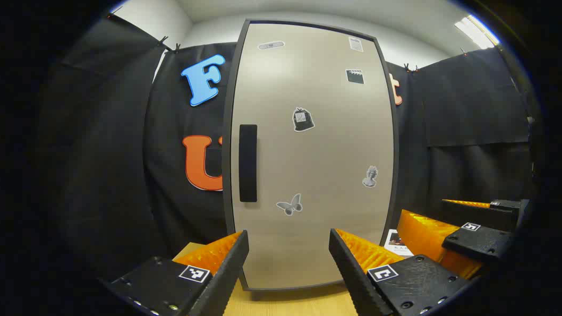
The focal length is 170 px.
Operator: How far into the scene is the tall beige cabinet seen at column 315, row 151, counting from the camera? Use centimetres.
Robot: 32.6 centimeters.
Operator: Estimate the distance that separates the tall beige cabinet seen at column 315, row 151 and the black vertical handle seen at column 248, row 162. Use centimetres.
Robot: 13.1 centimeters.
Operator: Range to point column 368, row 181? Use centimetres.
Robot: 33.5 centimeters.
